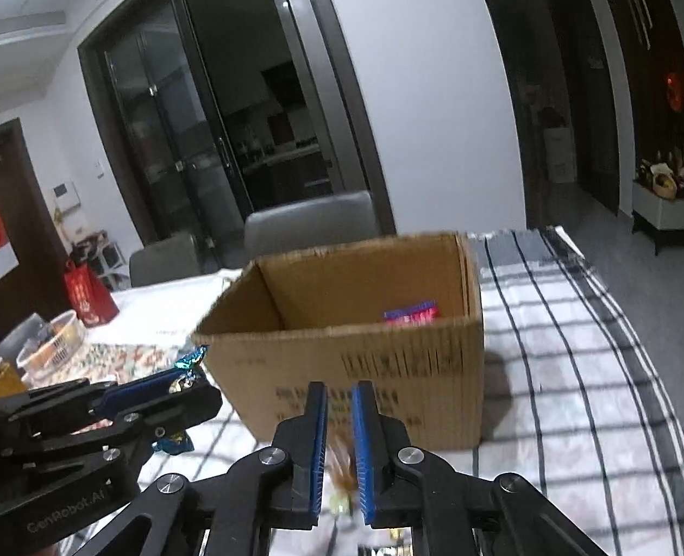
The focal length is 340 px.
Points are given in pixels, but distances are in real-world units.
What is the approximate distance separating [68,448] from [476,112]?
1419 millimetres

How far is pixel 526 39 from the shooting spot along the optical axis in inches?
92.35

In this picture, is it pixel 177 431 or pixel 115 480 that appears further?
pixel 177 431

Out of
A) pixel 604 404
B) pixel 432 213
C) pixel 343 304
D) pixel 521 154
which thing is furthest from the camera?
pixel 432 213

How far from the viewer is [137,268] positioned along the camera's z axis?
989 millimetres

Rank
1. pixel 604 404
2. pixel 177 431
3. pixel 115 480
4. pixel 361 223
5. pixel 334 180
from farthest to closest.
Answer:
pixel 334 180 > pixel 361 223 > pixel 604 404 > pixel 177 431 > pixel 115 480

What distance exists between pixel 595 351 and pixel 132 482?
421 mm

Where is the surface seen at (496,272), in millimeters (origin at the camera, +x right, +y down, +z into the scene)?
(247, -12, 499)

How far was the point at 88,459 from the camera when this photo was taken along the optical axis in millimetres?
76

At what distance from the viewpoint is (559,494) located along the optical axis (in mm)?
186

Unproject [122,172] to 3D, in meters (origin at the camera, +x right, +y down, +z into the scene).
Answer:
(-1.362, -0.687, 1.696)

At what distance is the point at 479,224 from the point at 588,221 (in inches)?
56.48

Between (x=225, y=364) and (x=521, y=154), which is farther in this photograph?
(x=521, y=154)

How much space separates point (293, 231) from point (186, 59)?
1356mm

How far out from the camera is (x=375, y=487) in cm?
6.7

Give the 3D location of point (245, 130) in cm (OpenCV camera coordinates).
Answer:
(-114.1, -178.0, 363.7)

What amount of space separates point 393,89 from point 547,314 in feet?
3.676

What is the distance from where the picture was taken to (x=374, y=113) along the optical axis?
4.065ft

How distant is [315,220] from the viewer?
30.82 inches

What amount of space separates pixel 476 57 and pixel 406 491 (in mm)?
1400

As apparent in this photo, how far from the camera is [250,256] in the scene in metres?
0.845

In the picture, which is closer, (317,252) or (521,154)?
(317,252)

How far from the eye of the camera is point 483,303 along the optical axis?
0.441 m
